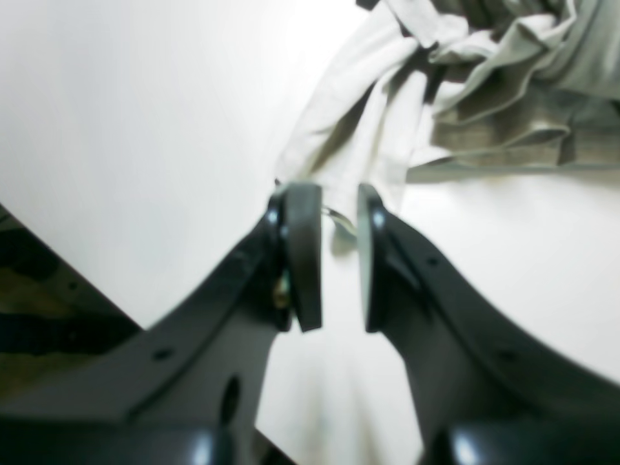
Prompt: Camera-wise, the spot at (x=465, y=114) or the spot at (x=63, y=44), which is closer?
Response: The closer one is the spot at (x=465, y=114).

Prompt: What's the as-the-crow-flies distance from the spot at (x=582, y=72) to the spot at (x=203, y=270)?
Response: Just about 0.214m.

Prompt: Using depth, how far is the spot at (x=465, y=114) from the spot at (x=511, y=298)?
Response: Best guess: 0.095m.

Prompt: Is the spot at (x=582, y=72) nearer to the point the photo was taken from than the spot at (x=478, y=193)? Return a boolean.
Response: True

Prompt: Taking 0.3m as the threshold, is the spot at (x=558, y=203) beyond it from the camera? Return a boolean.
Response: False

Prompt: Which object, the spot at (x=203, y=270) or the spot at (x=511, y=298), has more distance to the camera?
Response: The spot at (x=203, y=270).

